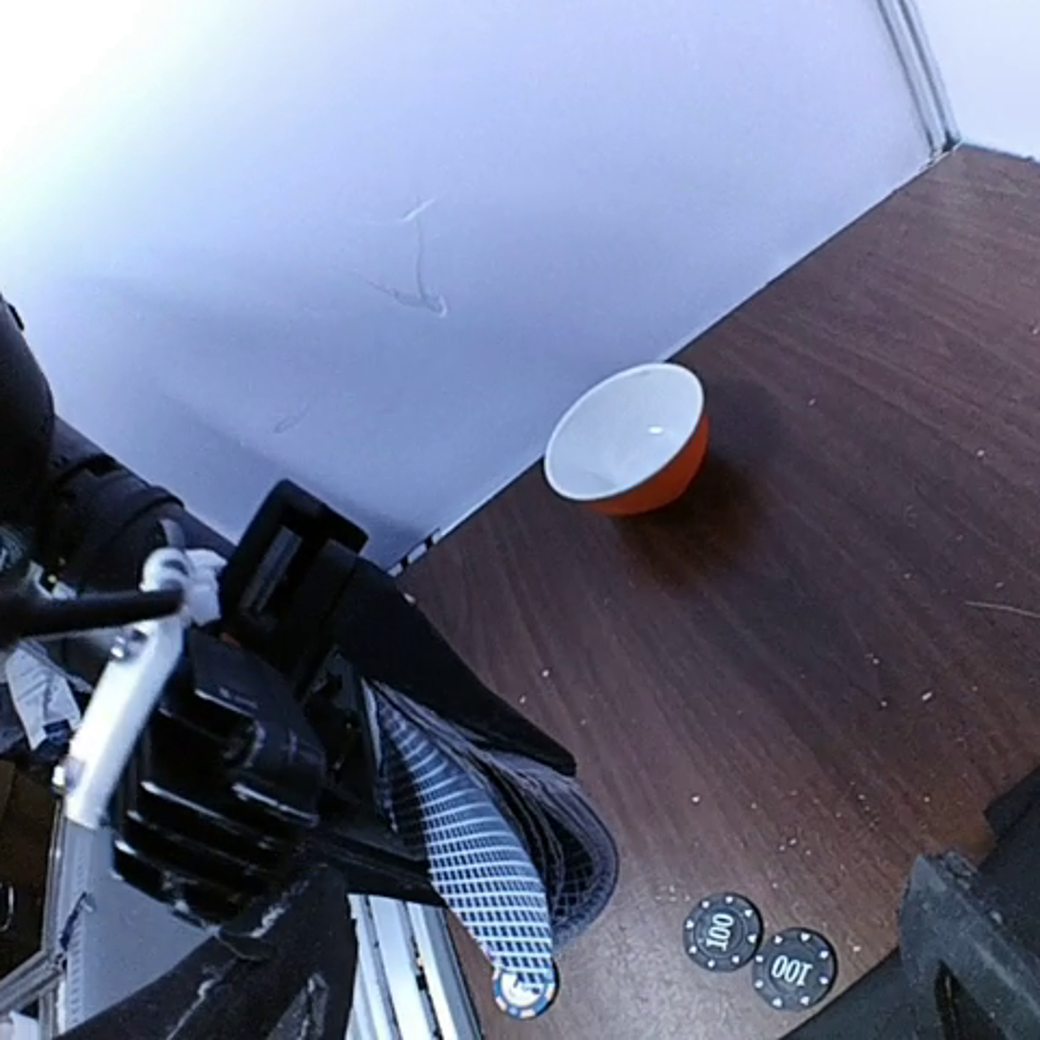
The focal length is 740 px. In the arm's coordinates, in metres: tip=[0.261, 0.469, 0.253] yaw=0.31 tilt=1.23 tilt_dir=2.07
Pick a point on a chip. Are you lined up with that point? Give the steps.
Chip: at (722, 932)
Where the gripper would land, going straight down: (903, 1002)
Offset right in the picture ≈ -0.079 m
Offset up in the picture ≈ 0.048 m
Picture right, in the arm's axes = (cos(yaw), sin(yaw)) = (cos(0.31), sin(0.31)) = (0.952, 0.305)
Picture up, in the arm's axes = (-sin(yaw), cos(yaw)) = (-0.305, 0.952)
Move = offset right × picture right + offset up × picture up = -0.079 × (0.952, 0.305) + 0.048 × (-0.305, 0.952) = (-0.090, 0.022) m
Target = tip + move = (0.261, 0.469) + (-0.090, 0.022) = (0.171, 0.491) m
Length of the move = √((-0.090)² + 0.022²) = 0.093 m
Lined up (within 0.02 m)? 0.093 ≥ 0.02, so no
